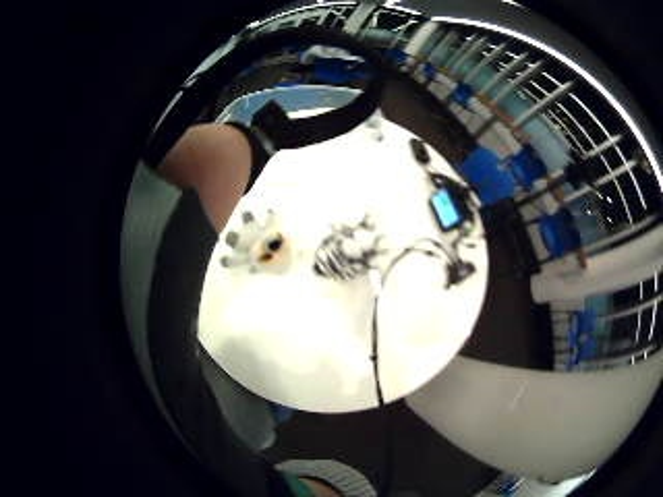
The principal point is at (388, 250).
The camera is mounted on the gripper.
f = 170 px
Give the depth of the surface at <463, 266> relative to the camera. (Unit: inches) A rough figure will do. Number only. 16
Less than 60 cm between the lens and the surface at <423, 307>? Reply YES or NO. YES
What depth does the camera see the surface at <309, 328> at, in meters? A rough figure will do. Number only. 0.29
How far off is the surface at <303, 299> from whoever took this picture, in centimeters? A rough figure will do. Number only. 30
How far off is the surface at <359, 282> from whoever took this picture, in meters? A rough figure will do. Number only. 0.34
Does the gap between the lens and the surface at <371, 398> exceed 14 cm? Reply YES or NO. YES
